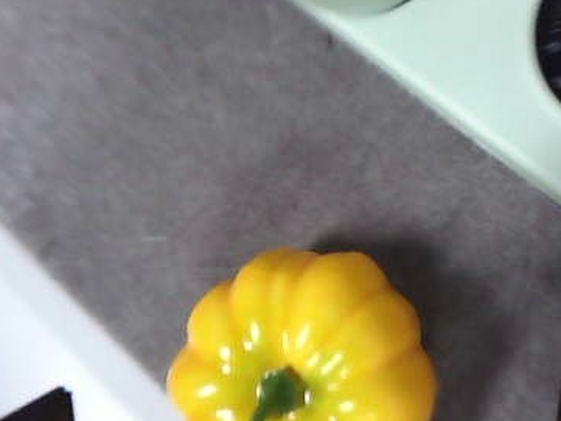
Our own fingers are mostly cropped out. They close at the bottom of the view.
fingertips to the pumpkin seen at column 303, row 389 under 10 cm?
Yes.
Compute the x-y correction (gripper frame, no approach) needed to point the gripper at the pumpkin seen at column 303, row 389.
0.4 cm left, then 4.0 cm down.
